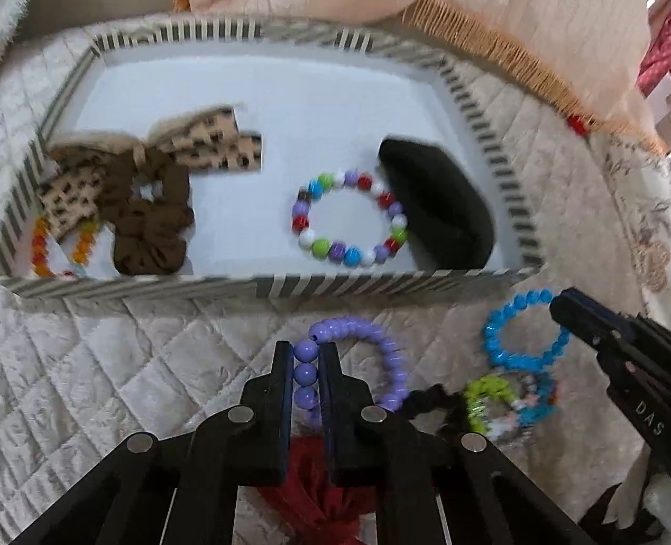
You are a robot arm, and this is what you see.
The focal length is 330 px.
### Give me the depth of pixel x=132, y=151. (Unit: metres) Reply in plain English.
Relative to the camera, pixel x=132, y=151 sits at a depth of 0.150 metres.

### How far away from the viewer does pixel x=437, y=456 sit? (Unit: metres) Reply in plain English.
The distance from the camera to pixel x=437, y=456 is 0.067 metres.

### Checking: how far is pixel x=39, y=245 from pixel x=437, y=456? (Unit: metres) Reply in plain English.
Pixel x=437, y=456 lies at a distance from pixel x=39, y=245 of about 0.215 metres.

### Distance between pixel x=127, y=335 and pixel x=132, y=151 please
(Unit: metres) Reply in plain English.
Between pixel x=127, y=335 and pixel x=132, y=151, the distance is 0.103 metres.

